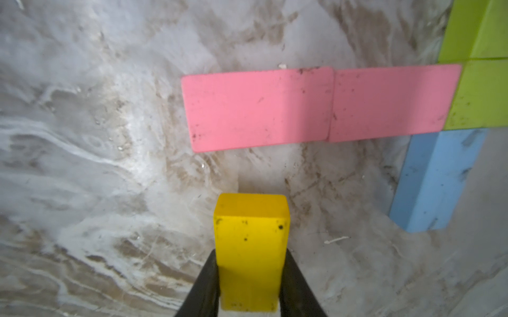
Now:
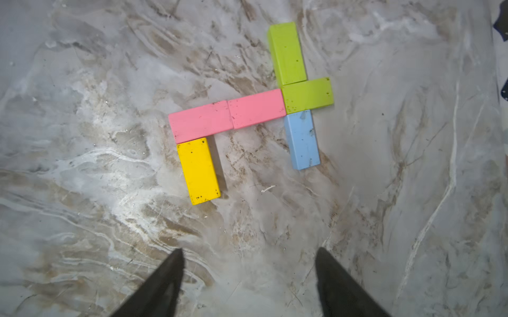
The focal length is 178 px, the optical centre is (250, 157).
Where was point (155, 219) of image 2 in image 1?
[141, 261]
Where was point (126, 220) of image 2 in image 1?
[87, 257]
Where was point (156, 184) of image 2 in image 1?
[145, 209]
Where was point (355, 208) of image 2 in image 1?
[442, 276]
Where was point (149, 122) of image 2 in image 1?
[135, 81]
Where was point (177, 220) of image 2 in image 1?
[178, 266]
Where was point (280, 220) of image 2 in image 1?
[336, 280]
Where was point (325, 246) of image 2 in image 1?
[379, 313]
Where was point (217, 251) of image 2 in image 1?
hidden
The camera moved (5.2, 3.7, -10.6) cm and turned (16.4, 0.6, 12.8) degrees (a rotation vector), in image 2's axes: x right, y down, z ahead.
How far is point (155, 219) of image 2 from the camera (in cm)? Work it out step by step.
Same point in image 1: (141, 261)
Lens distortion: small, but non-square pixels can throw off triangulation
Depth by eye ≈ 19.0 cm
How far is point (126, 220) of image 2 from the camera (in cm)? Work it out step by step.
Same point in image 1: (87, 257)
Lens distortion: small, but non-square pixels can throw off triangulation
Depth by eye ≈ 18.4 cm
